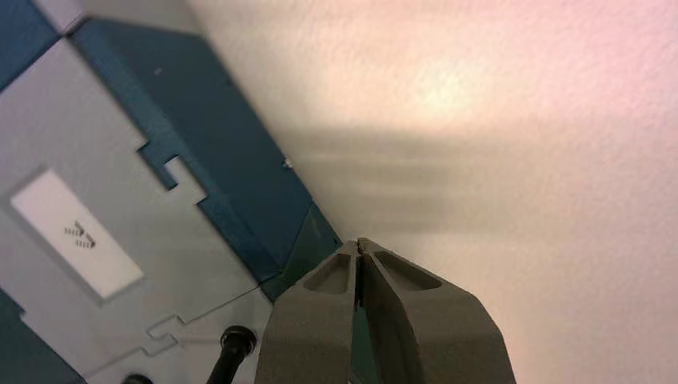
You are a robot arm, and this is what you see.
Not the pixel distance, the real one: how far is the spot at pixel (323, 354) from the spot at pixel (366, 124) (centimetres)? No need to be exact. roughly 13 centimetres
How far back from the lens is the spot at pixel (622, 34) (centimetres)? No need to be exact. roughly 15 centimetres
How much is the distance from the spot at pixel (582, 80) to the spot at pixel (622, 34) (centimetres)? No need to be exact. roughly 2 centimetres
